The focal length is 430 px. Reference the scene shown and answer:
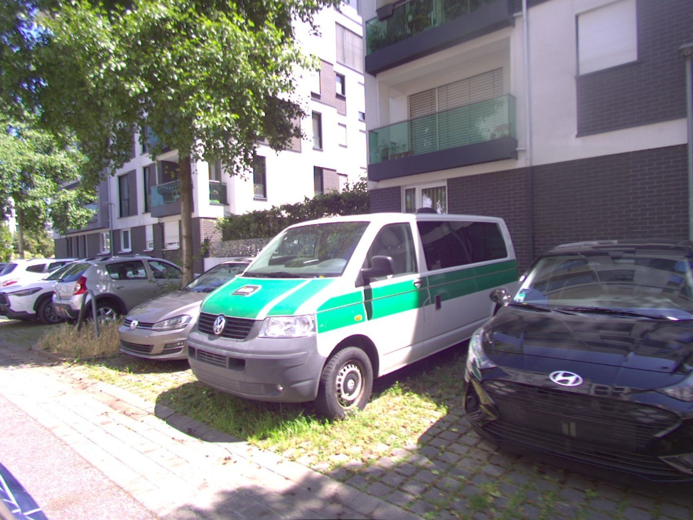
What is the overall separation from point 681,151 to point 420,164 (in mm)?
5068

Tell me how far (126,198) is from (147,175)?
7.79ft

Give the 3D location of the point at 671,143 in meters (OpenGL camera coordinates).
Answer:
(5.84, 2.03, -7.83)

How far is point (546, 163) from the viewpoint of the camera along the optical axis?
9.27 m

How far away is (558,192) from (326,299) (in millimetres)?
7704

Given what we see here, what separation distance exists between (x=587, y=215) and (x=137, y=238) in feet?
67.1

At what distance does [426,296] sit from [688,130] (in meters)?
6.46

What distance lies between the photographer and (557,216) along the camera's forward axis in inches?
365

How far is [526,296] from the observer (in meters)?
3.68

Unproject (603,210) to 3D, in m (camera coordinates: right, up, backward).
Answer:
(5.17, 0.96, -8.77)

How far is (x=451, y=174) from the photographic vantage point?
1059 centimetres

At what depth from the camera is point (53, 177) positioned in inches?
711

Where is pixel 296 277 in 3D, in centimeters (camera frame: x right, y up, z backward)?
(-46, -16, -405)

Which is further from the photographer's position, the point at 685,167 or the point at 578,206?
the point at 578,206

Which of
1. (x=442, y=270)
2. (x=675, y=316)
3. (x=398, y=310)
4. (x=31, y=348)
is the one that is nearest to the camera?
(x=675, y=316)

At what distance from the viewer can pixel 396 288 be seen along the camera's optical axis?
14.4 feet

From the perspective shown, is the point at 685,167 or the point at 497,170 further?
the point at 497,170

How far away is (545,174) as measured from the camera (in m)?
9.44

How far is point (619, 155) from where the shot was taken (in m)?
8.39

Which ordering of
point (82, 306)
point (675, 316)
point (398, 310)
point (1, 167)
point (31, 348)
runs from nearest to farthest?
point (675, 316) → point (398, 310) → point (31, 348) → point (82, 306) → point (1, 167)

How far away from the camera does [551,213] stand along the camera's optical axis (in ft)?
30.8

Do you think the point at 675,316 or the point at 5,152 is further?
the point at 5,152

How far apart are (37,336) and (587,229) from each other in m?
11.6
